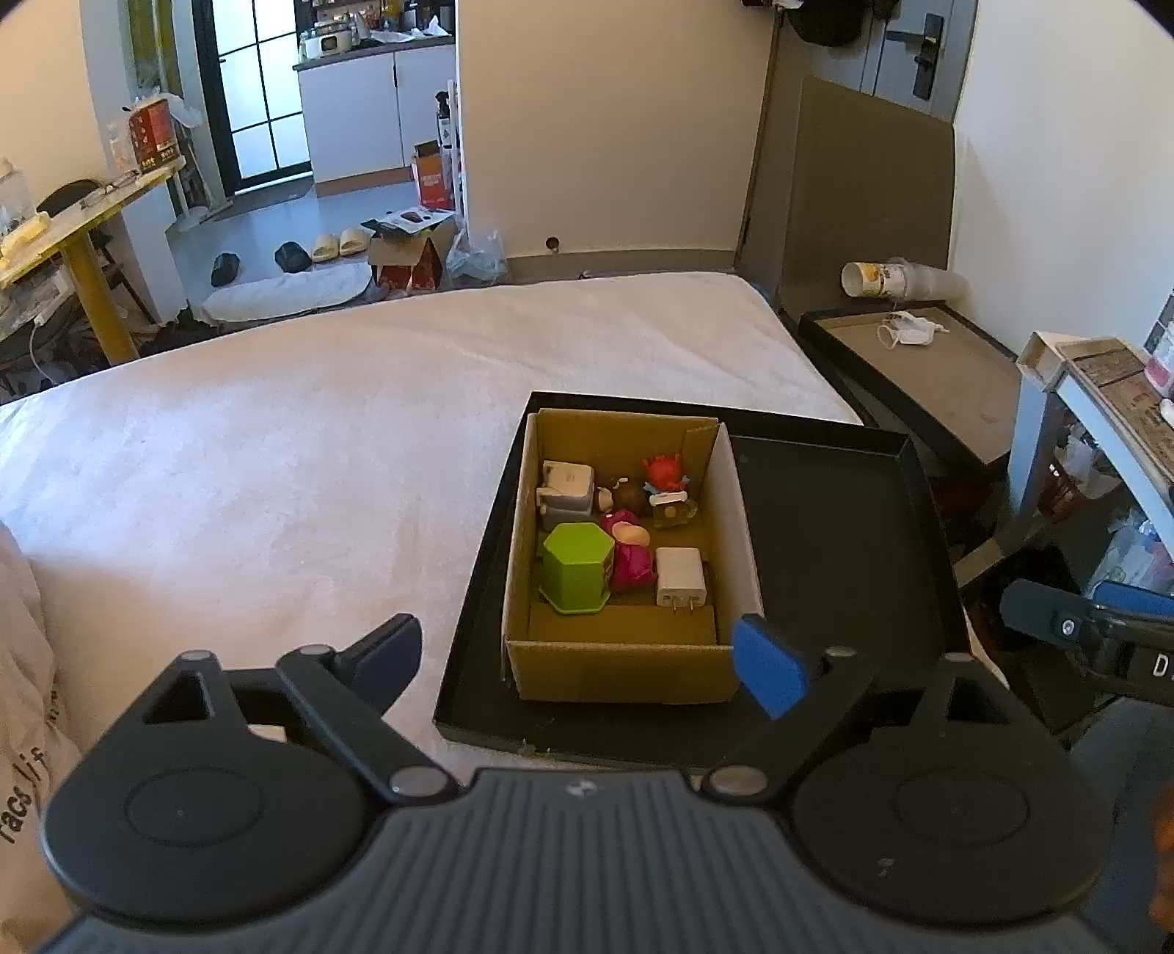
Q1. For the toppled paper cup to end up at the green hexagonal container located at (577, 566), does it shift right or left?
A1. left

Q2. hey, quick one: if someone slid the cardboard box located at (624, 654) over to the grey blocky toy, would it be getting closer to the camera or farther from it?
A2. farther

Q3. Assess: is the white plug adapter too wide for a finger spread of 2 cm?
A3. yes

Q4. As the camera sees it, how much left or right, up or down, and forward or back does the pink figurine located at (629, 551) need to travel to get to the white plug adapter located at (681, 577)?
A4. right: 3.4 cm, down: 1.7 cm, back: 0.4 cm

